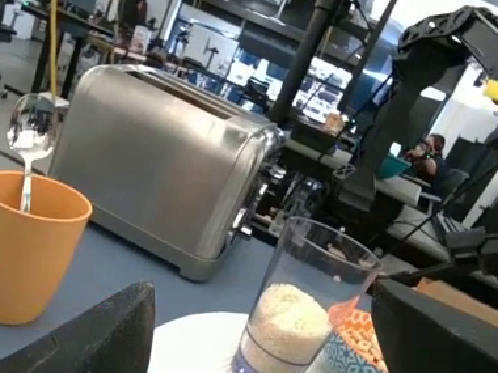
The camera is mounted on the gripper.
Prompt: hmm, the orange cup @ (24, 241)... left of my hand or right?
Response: Left.

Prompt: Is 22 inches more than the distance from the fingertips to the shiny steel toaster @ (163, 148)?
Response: Yes.

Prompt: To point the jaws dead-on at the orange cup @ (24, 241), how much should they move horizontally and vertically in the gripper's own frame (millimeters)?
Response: 154 millimeters left; 55 millimeters down.

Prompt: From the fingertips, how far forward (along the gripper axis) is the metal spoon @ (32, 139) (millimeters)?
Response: 250 millimeters.

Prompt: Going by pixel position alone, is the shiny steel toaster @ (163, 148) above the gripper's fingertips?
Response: Yes.

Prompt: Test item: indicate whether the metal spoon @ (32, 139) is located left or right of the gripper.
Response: Left.

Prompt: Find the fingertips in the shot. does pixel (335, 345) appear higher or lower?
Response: Lower.

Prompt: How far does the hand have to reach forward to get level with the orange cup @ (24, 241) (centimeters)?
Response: 18.5 centimeters.

